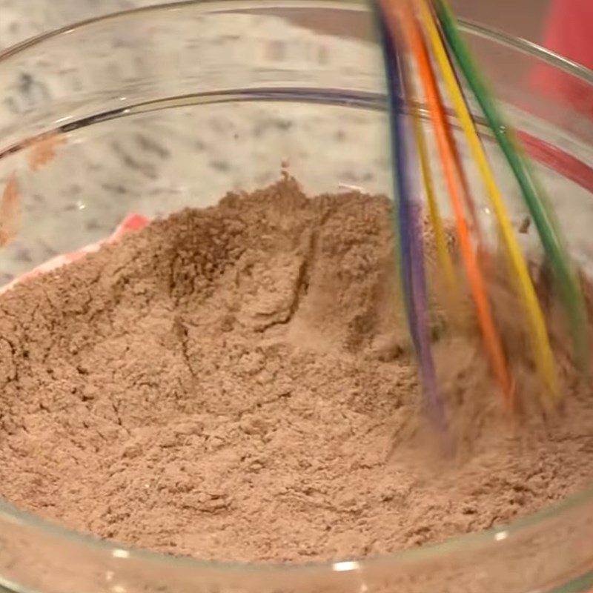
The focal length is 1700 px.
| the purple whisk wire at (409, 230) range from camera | 46.9 cm |
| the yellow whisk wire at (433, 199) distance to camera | 46.8 cm |
